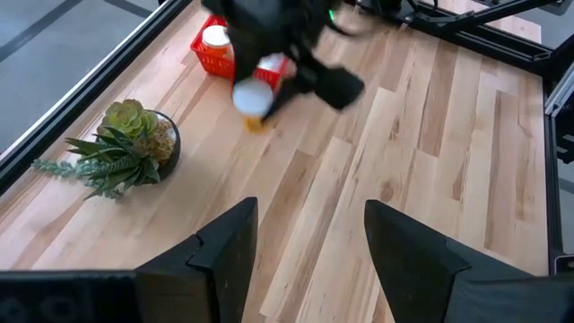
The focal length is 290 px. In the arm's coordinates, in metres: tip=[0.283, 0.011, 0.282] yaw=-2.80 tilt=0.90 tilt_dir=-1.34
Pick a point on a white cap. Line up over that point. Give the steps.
White cap: at (252, 90)
Where the gripper would land: (267, 300)
Offset right in the picture ≈ -0.033 m
Offset up in the picture ≈ 0.204 m
Picture right, in the arm's axes = (cos(yaw), sin(yaw)) = (cos(-2.80), sin(-2.80)) = (-0.942, -0.335)
Picture up, in the arm's axes = (-sin(yaw), cos(yaw)) = (0.335, -0.942)
Move = offset right × picture right + offset up × picture up = -0.033 × (-0.942, -0.335) + 0.204 × (0.335, -0.942) = (0.099, -0.181) m
Target = tip + move = (0.283, 0.011) + (0.099, -0.181) = (0.382, -0.170) m
Distance to move = √(0.099² + (-0.181)²) = 0.206 m
Lined up to begin with (within 0.02 m)? 0.206 ≥ 0.02, so no
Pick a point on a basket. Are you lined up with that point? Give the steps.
Basket: at (218, 66)
Where the gripper would land: (267, 300)
Offset right in the picture ≈ -0.095 m
Offset up in the picture ≈ 0.344 m
Picture right, in the arm's axes = (cos(yaw), sin(yaw)) = (cos(-2.80), sin(-2.80)) = (-0.942, -0.335)
Picture up, in the arm's axes = (-sin(yaw), cos(yaw)) = (0.335, -0.942)
Move = offset right × picture right + offset up × picture up = -0.095 × (-0.942, -0.335) + 0.344 × (0.335, -0.942) = (0.205, -0.292) m
Target = tip + move = (0.283, 0.011) + (0.205, -0.292) = (0.488, -0.281) m
Distance to move = √(0.205² + (-0.292)²) = 0.357 m
Lined up (within 0.02 m)? 0.357 ≥ 0.02, so no
